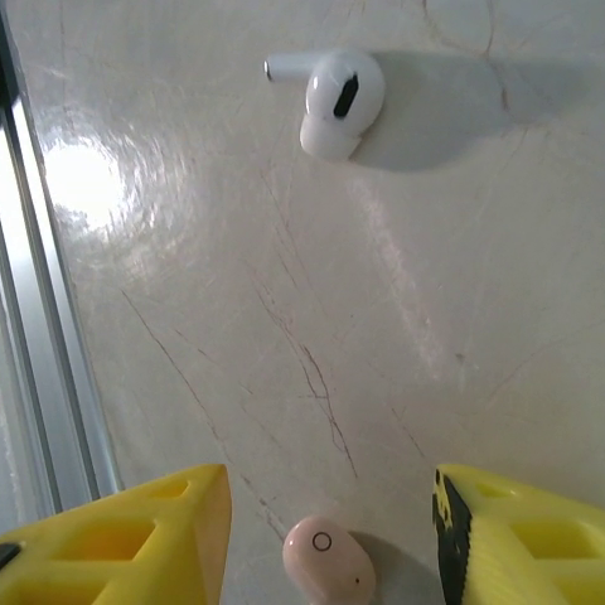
Turn the image a quarter turn counterclockwise. Which of the loose pink earbud at (x=329, y=560) or the white stemmed earbud at (x=330, y=96) would then be further left?
the white stemmed earbud
If a banner gradually covered the image from the top down, which of the white stemmed earbud at (x=330, y=96) or the loose pink earbud at (x=329, y=560) would be hidden first?
the white stemmed earbud
